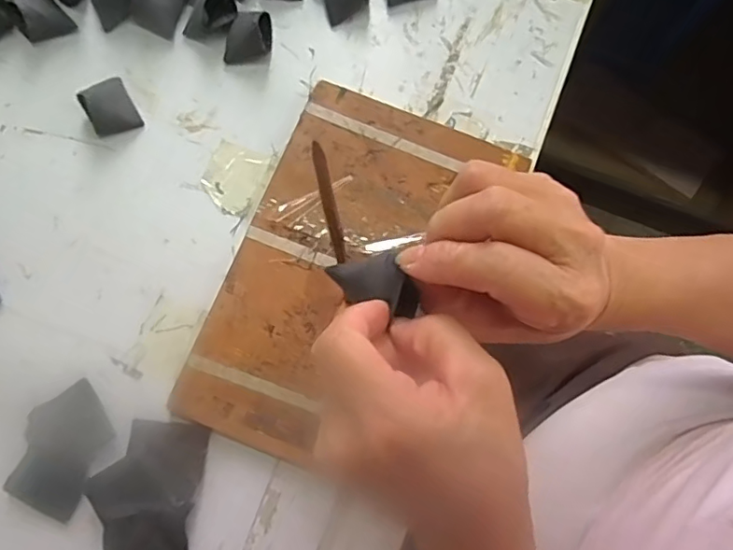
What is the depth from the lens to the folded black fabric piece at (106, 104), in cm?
43.1
